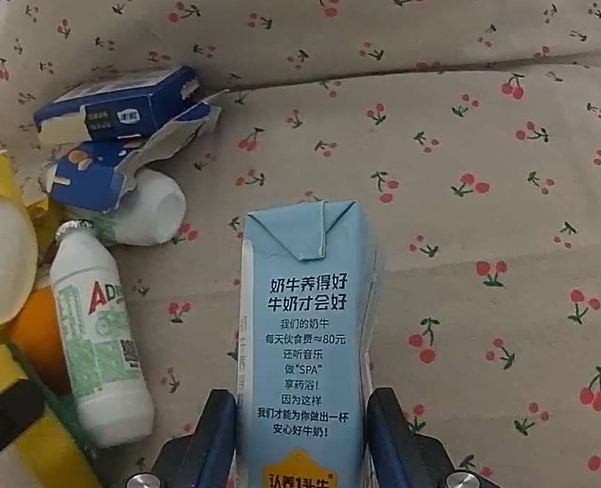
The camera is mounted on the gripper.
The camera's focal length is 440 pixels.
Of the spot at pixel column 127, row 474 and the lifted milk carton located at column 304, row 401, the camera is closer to the lifted milk carton located at column 304, row 401.
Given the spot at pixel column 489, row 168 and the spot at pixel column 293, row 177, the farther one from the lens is the spot at pixel column 293, row 177.
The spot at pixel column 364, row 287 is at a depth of 4.5 inches.
